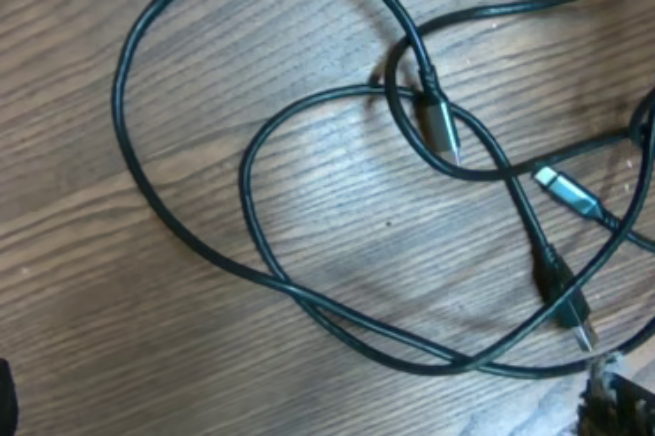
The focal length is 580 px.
**For alignment with the small plug seen at x=435, y=112, would you move the gripper left or right? Answer in a sentence.**
With respect to the fingers, the small plug seen at x=435, y=112 is located on the right.

